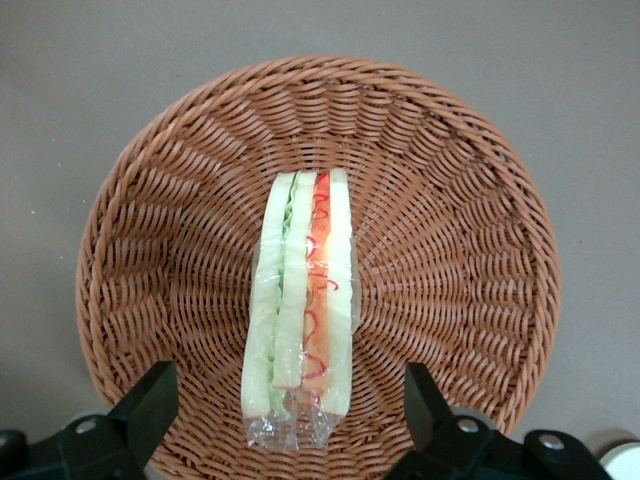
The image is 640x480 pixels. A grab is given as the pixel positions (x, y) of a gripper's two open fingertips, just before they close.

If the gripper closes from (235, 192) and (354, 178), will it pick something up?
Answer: No

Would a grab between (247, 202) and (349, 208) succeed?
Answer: No

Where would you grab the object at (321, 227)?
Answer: [[222, 345], [377, 334]]

